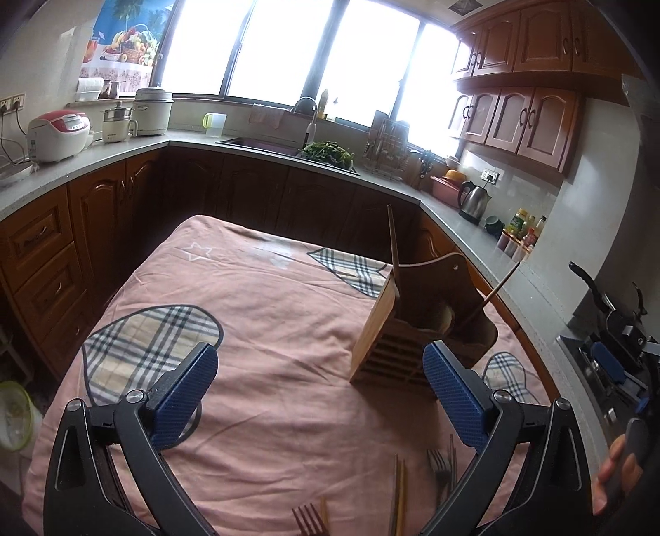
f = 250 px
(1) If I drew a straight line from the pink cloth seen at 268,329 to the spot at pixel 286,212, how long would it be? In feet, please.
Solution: Close to 3.5 feet.
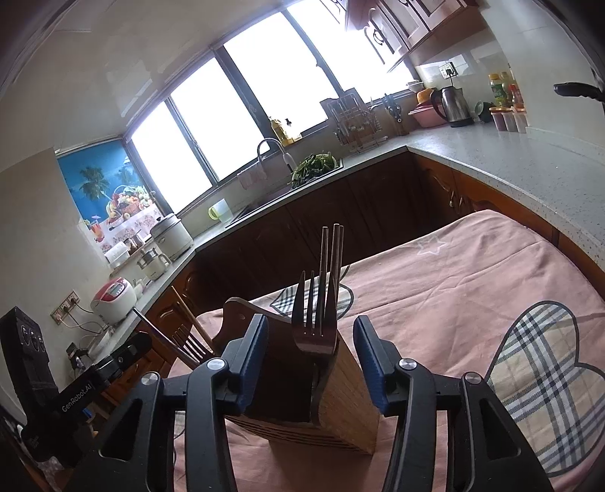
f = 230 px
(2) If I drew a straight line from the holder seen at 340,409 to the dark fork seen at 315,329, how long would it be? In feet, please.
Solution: Close to 0.2 feet.
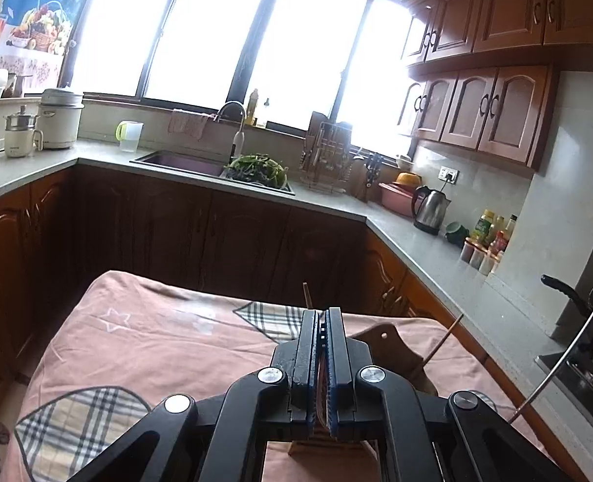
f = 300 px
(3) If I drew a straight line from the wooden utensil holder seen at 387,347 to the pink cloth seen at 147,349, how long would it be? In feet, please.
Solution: Close to 1.1 feet.
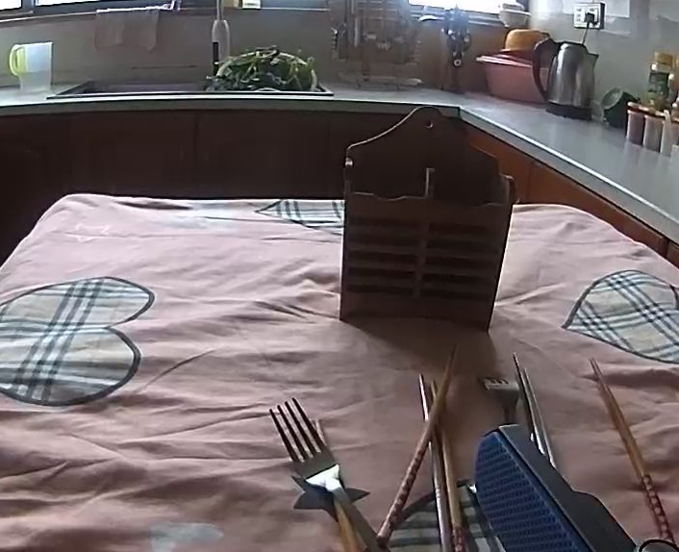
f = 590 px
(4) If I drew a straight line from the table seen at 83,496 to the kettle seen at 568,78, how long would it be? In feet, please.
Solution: Close to 5.6 feet.
